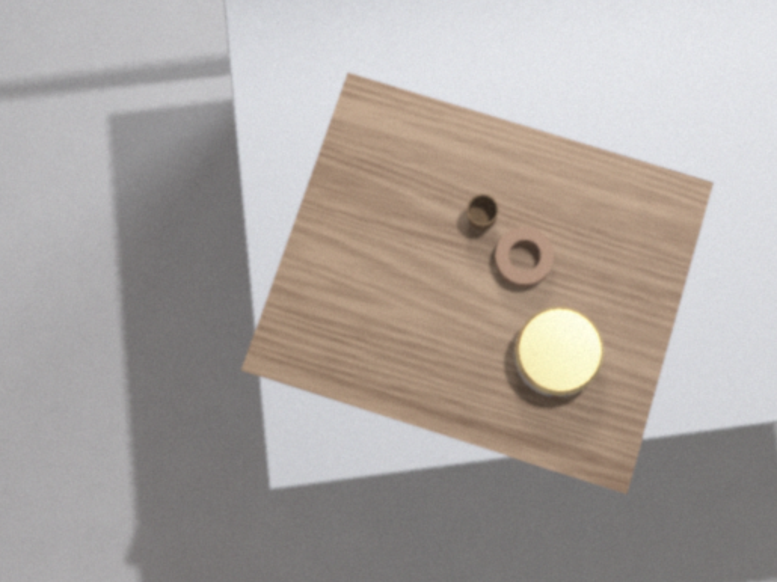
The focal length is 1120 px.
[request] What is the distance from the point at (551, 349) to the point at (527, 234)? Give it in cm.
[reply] 12
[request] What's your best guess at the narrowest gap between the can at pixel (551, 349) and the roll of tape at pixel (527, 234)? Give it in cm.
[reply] 3
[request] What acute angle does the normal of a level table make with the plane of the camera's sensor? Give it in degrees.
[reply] 80
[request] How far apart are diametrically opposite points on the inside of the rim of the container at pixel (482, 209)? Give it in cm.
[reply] 3
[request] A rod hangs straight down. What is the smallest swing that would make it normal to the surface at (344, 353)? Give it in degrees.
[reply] 0
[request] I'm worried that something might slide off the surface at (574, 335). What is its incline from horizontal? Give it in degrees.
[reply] 0
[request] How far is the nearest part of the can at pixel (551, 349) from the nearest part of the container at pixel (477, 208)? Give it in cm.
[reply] 10
